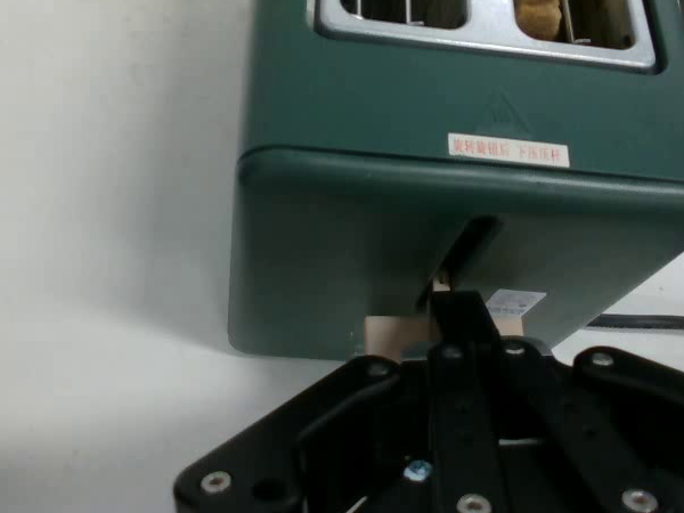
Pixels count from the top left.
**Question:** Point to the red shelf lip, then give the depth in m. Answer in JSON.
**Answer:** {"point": null, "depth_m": null}

**Question:** Locate a dark green toaster and estimate the distance from the camera (m). Answer in JSON.
**Answer:** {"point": [459, 194], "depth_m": 0.166}

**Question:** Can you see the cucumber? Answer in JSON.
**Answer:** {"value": false}

